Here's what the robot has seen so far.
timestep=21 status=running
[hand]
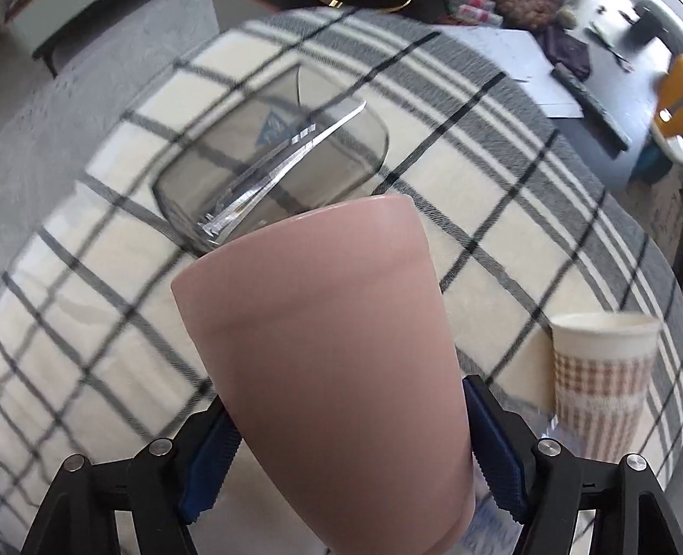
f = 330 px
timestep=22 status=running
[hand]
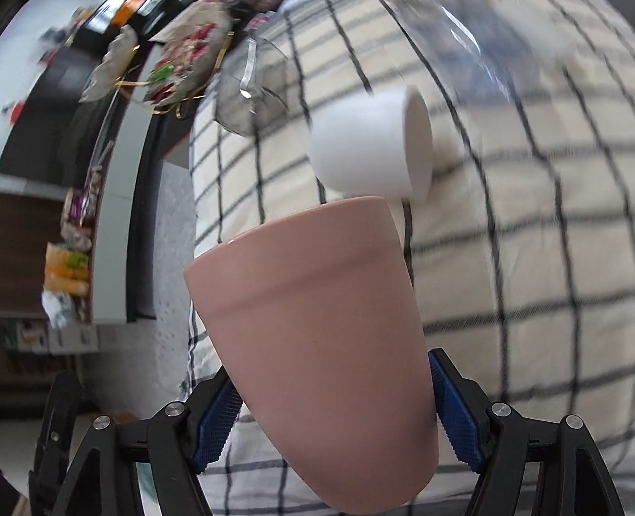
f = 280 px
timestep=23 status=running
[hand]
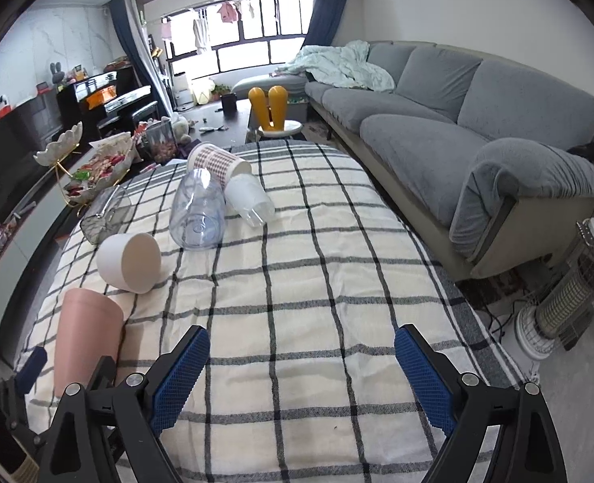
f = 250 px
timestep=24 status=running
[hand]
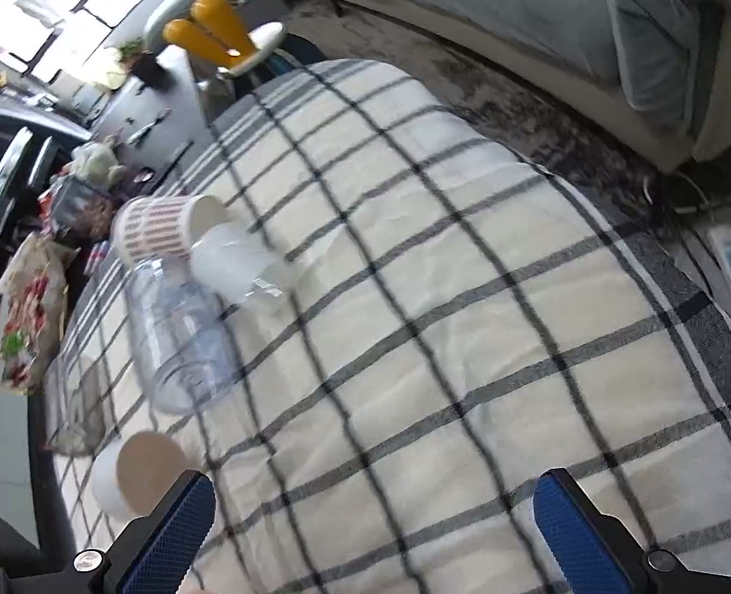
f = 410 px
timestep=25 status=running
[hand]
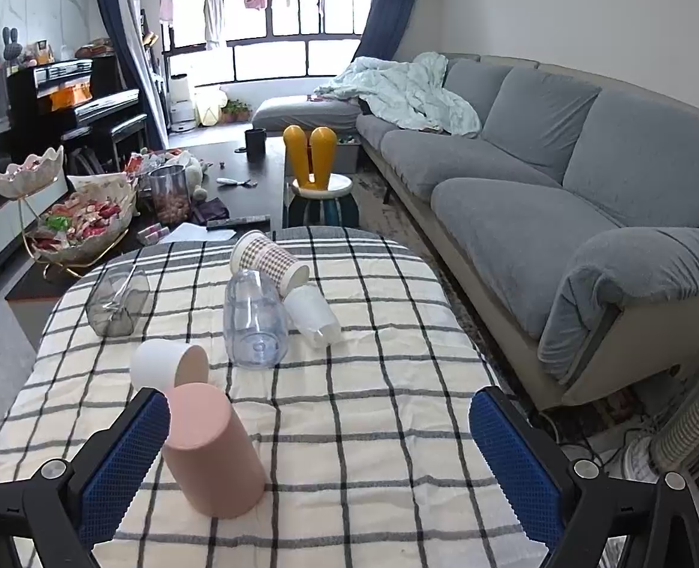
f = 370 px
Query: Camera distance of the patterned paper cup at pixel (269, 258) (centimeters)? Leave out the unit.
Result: 47.1
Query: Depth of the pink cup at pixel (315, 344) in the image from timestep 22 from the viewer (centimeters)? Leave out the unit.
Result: 6.8
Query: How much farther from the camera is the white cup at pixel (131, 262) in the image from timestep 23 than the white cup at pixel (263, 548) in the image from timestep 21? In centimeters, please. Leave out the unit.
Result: 7.6
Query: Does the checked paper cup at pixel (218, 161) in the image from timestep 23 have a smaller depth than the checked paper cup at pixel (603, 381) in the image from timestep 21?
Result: No
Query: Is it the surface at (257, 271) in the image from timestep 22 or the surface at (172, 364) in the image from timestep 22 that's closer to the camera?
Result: surface at (257, 271) in the image from timestep 22
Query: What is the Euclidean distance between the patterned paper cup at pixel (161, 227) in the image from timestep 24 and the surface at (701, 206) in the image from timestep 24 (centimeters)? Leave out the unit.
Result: 82.9
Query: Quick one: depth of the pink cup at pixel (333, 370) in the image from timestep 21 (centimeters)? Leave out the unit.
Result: 6.9
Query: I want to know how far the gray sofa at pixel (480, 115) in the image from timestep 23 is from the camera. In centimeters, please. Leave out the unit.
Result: 85.2
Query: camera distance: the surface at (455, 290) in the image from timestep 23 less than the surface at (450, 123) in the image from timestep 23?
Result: Yes
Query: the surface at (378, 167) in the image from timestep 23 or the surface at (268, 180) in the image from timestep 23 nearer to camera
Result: surface at (268, 180) in the image from timestep 23
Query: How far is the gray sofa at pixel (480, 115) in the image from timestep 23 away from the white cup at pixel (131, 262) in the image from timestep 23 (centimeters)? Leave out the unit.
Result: 139.9
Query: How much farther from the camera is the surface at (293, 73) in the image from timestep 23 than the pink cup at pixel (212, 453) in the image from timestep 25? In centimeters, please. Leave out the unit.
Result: 197.3
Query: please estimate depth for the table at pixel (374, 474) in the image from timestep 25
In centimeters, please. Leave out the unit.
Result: 29.2
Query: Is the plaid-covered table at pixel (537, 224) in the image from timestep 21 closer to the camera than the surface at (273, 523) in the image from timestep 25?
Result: Yes
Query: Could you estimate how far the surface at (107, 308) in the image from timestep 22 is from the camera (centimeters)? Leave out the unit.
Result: 106.6
